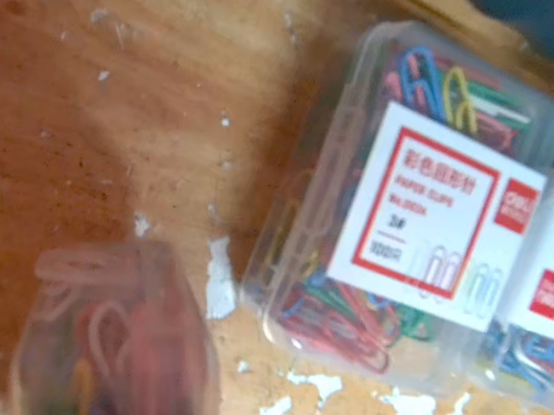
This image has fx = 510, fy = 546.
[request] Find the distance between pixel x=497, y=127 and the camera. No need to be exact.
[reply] ~128 mm
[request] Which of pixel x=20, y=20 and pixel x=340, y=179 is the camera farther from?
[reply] pixel x=340, y=179
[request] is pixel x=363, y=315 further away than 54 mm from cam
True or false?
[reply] true
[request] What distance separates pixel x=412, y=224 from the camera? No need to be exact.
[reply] ~119 mm
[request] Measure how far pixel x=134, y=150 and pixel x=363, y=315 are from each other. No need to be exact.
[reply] ~59 mm
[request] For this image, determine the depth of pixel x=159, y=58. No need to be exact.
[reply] ~108 mm
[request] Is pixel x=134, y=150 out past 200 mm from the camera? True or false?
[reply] false
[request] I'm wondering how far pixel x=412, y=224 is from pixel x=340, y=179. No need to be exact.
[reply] ~17 mm
